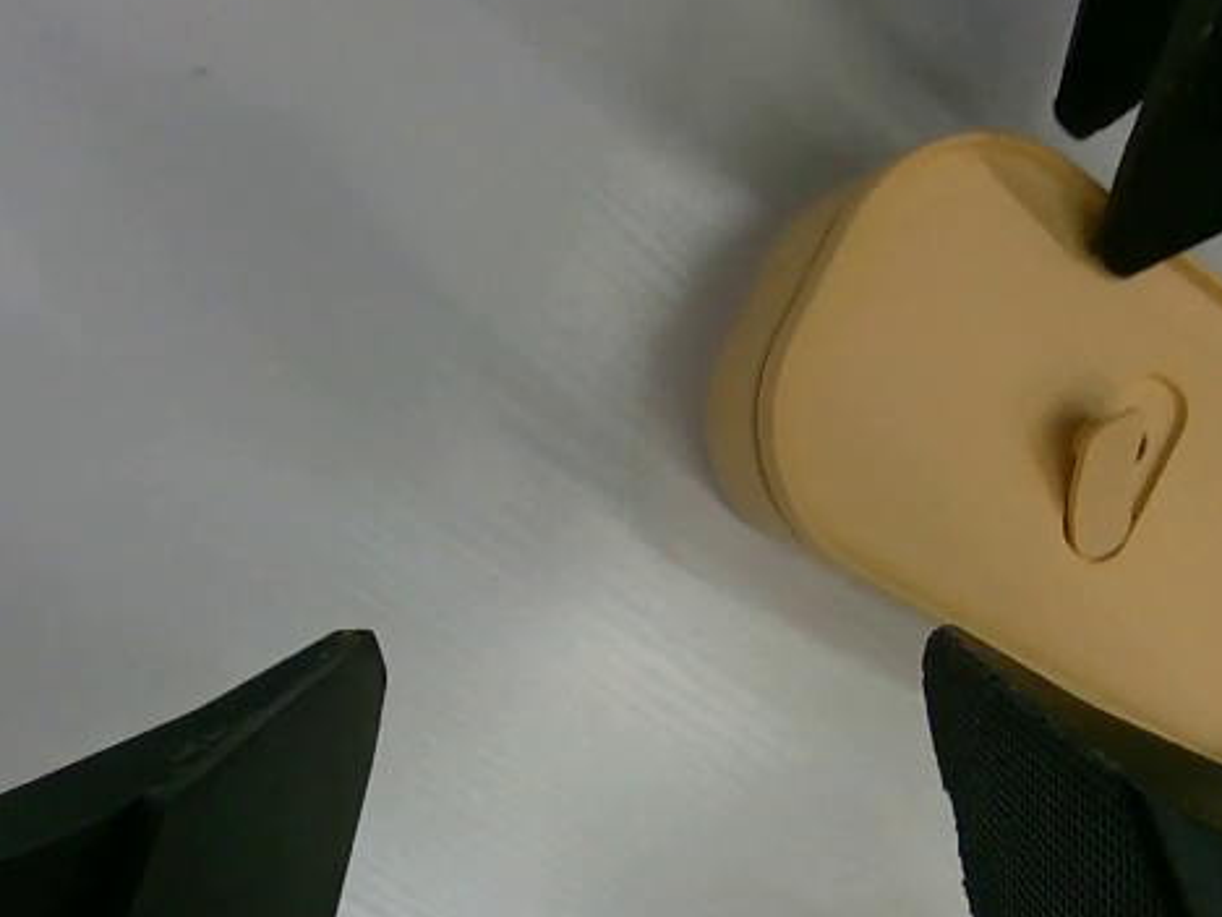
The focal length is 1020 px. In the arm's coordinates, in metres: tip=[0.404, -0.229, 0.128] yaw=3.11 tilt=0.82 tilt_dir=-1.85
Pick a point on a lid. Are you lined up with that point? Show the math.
Lid: pixel (1103, 471)
Going straight down, the gripper lands at: (539, 566)
Error right in the image ~ 0.125 m
Error up in the image ~ 0.023 m
Image right, in the arm's axes = (cos(yaw), sin(yaw)) = (cos(3.11), sin(3.11)) = (-1.000, 0.032)
Image up, in the arm's axes = (-sin(yaw), cos(yaw)) = (-0.032, -1.000)
Move = error right * image right + error up * image up = 0.125 * (-1.000, 0.032) + 0.023 * (-0.032, -1.000) = (-0.126, -0.019) m
Goal = tip + move = (0.404, -0.229) + (-0.126, -0.019) = (0.278, -0.248) m
Length of the move = sqrt((-0.126)**2 + (-0.019)**2) = 0.127 m
Lined up (within 0.02 m)? 0.127 >= 0.02, so no
